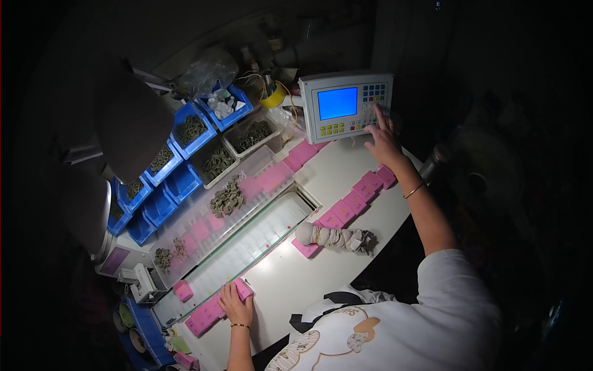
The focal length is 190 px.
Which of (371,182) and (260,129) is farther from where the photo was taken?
(260,129)

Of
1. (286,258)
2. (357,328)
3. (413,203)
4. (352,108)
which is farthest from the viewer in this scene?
(286,258)

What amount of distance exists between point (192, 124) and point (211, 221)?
1.147 ft

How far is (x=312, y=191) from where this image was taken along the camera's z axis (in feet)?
2.255

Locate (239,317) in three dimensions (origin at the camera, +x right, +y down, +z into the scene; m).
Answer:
(-0.169, 0.378, 0.430)

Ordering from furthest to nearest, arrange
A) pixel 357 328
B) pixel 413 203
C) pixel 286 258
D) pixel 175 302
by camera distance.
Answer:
1. pixel 286 258
2. pixel 175 302
3. pixel 413 203
4. pixel 357 328

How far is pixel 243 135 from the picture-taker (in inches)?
29.18

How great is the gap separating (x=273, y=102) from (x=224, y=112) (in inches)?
7.40

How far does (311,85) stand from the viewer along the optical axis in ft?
1.298

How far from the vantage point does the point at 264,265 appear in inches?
40.25

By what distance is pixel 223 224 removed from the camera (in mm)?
636

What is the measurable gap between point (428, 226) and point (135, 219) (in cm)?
97.1

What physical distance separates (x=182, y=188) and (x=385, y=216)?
2.459 feet

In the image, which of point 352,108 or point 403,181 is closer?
point 403,181

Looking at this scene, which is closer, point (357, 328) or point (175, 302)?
point (357, 328)

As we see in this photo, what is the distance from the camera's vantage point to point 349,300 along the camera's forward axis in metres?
0.368

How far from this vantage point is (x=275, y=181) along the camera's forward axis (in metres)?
0.691

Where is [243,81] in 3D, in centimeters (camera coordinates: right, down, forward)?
(-22.0, -41.1, 64.7)

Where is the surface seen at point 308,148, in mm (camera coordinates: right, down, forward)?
(40, -150, 747)

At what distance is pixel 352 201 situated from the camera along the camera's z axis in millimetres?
611

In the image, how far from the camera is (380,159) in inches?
16.63

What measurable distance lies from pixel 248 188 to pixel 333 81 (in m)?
0.462

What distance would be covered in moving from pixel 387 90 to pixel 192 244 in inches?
32.69
